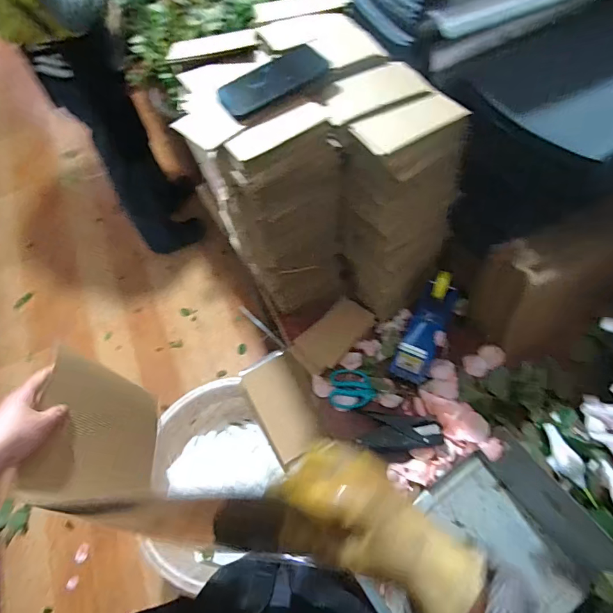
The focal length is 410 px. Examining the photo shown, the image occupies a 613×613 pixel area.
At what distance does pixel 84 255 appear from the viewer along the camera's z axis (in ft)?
6.82

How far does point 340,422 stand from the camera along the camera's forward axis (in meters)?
0.73

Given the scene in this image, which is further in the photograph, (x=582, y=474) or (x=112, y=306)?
(x=112, y=306)

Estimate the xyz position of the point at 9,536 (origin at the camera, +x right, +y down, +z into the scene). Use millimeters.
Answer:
(-1088, 842, 1493)

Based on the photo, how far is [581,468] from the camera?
574mm

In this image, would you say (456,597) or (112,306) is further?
(112,306)

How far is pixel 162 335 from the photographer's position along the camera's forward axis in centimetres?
194.3

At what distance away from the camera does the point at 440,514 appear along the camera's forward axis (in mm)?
627

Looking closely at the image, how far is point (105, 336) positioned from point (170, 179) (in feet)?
2.75

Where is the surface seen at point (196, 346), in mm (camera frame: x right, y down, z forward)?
(-528, 191, 1952)

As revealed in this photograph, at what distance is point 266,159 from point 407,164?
0.19 metres

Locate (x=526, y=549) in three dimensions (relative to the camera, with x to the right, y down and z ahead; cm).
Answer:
(32.0, 35.3, 59.3)

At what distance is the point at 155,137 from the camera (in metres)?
1.80

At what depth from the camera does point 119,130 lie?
1.68m

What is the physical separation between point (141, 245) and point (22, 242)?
0.78m

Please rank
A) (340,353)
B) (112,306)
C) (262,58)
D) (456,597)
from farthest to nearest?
(112,306) > (340,353) > (262,58) > (456,597)

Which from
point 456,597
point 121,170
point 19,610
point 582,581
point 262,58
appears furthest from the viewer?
point 121,170

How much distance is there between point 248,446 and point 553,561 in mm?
990

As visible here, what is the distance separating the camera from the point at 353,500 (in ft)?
1.04

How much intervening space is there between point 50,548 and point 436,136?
1834 millimetres

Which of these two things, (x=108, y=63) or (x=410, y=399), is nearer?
(x=410, y=399)

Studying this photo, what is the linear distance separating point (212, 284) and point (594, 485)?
1.72 meters

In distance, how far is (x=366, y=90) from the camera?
1.964 ft
